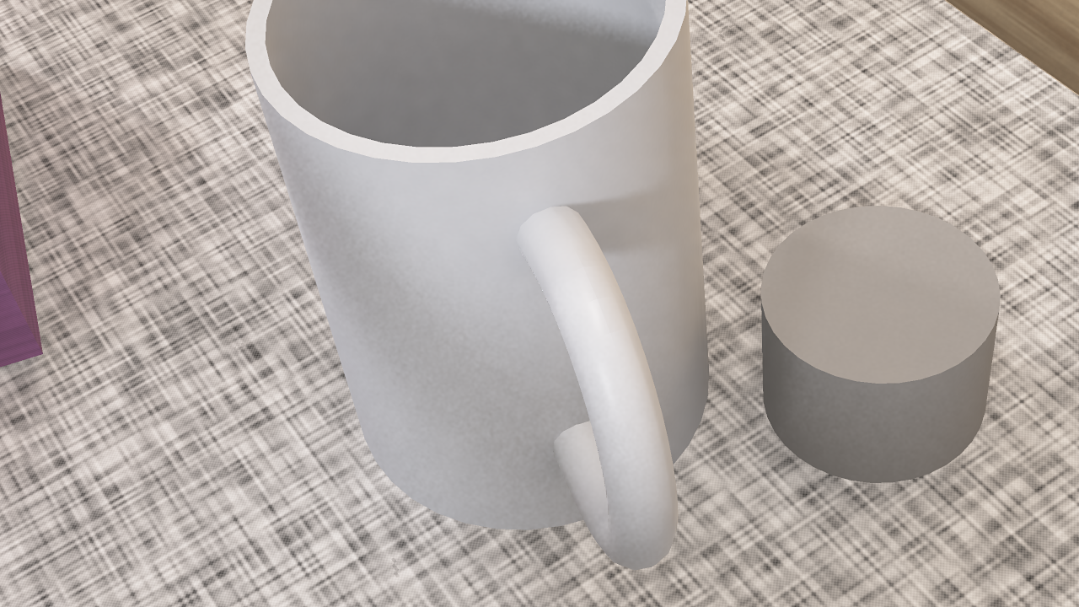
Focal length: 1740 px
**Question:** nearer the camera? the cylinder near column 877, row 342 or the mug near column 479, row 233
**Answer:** mug

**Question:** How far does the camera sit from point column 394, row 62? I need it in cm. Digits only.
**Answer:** 29.7

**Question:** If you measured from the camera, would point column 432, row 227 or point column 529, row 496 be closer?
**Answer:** point column 432, row 227

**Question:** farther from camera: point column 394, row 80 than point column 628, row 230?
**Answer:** yes

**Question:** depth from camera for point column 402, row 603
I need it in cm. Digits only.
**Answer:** 29.6

